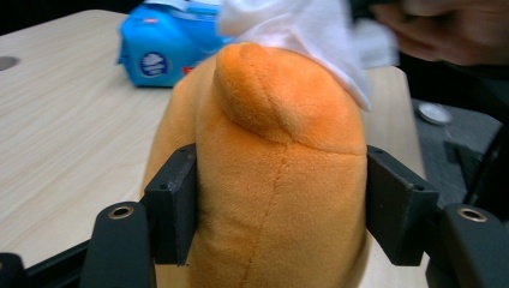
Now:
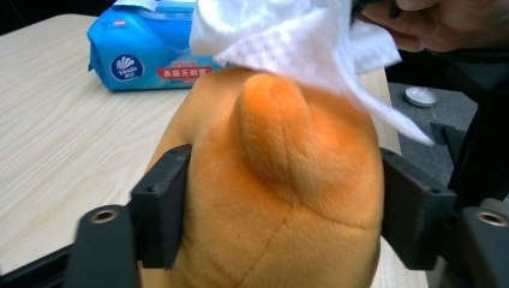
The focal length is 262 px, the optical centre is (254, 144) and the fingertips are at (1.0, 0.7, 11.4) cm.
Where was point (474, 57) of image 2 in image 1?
[497, 73]
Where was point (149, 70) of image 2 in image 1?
[175, 68]
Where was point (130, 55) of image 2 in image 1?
[158, 53]
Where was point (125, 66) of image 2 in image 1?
[153, 63]
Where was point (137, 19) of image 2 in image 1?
[168, 18]
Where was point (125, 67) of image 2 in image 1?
[152, 64]
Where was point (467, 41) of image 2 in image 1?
[489, 56]
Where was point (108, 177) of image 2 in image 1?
[130, 169]
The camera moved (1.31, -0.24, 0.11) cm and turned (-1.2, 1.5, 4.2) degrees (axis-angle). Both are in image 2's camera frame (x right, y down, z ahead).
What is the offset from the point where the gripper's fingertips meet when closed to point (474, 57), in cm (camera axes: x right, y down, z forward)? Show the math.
In image 1: (497, 73)
Lens distortion: too large to triangulate
Depth ≈ 19.5 cm
Right of the camera ≈ 16.6 cm
Down from the camera ≈ -6.6 cm
Offset = (right, down, depth) − fingertips = (16.6, -6.6, 19.5) − (1.0, 0.7, 11.4) = (15.6, -7.3, 8.1) cm
If I closed now, would that point be between the fingertips? no
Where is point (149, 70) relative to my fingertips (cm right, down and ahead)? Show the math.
In image 1: (175, 68)
Lens distortion: small
Without the rotation = (175, 68) rotated by (1.2, -1.5, -4.2) degrees = (161, 68)
Disparity in x = 161 − 149 = 12 px
Pixels from centre = 161 − 254 = -93 px
Depth = (focal length × move right − pixels from centre × move ahead) / disparity = (262 × 1.31 − (-93) × 0.11) / 12 = (343.22 − (-10.23)) / 12 = 353.45 / 12 = 29.5 cm
Right of the camera ≈ -11.9 cm
Down from the camera ≈ -8.4 cm
Offset = (right, down, depth) − fingertips = (-11.9, -8.4, 29.5) − (1.0, 0.7, 11.4) = (-12.9, -9.1, 18.1) cm
If I closed now, would that point be between the fingertips? no
